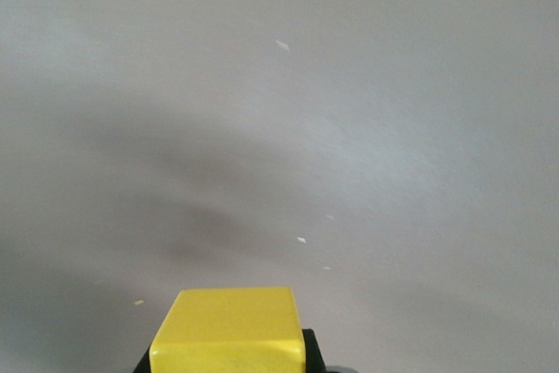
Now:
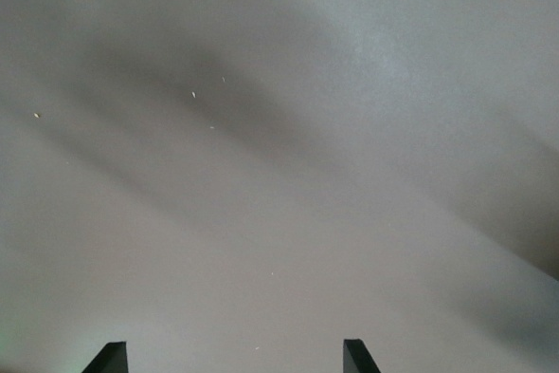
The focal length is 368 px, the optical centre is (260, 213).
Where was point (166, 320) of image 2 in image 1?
out of view
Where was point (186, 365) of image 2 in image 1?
out of view
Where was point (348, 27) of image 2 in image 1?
[442, 133]
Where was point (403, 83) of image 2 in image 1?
[516, 168]
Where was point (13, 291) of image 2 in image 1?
out of view
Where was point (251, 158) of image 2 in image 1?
[373, 289]
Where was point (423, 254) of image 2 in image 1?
out of view
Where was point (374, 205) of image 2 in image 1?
[528, 303]
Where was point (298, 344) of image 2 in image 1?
out of view
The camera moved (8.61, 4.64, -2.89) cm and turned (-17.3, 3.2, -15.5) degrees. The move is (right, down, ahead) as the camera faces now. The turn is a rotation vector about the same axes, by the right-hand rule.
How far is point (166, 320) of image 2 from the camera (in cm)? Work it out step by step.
Same point in image 1: out of view, so can't triangulate
Depth by eye ≈ 49.8 cm
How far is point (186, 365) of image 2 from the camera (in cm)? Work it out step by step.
Same point in image 1: out of view, so can't triangulate
Depth by eye ≈ 53.5 cm
